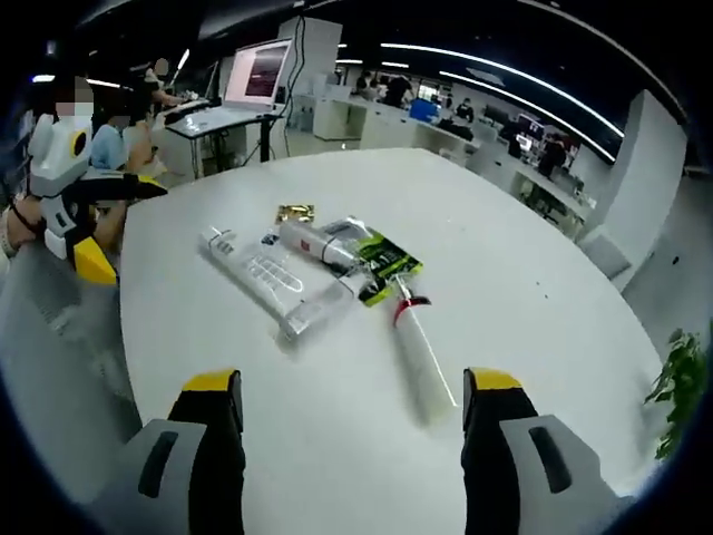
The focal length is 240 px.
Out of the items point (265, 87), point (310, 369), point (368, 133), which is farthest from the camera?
point (368, 133)

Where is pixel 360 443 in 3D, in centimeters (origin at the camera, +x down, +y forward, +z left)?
(15.3, 16.5, -0.7)

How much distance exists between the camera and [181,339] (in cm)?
19.9

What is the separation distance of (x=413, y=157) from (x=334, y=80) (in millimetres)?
3541

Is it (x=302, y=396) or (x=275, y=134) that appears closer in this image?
(x=302, y=396)

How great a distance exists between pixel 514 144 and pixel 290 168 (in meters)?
4.24

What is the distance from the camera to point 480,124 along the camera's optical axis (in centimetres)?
247.9

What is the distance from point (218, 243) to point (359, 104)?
10.529 ft

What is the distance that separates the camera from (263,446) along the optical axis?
0.15 metres

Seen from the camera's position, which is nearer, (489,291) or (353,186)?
(489,291)

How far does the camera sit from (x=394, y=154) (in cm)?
81.3

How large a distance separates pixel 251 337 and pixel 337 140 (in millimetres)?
3740

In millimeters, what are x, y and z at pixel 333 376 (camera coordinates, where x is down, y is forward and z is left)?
(104, 210, 18)

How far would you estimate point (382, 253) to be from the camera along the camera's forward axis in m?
0.35

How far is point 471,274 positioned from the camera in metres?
0.36

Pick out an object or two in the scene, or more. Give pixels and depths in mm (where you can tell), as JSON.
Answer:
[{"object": "green sachet", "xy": [383, 261], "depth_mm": 336}, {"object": "gold foil packet", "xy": [294, 213]}, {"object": "shorter tube", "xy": [318, 317], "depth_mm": 223}, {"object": "red band", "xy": [412, 302]}, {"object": "long white tube", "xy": [423, 354], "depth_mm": 209}]

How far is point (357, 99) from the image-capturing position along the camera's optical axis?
9.706 ft

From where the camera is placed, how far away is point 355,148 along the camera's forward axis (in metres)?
3.12
